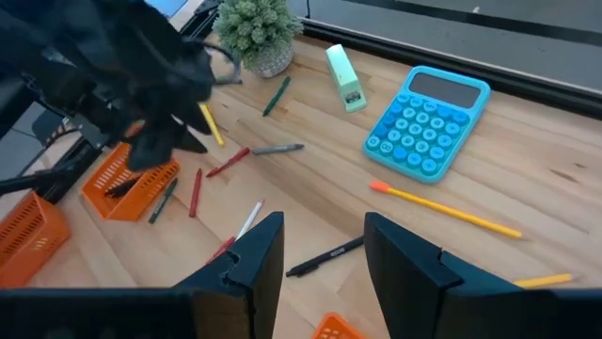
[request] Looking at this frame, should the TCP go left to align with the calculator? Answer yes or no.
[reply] No.
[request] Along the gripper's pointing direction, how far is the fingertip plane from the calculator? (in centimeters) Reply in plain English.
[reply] 30.0 centimetres from the fingertips.
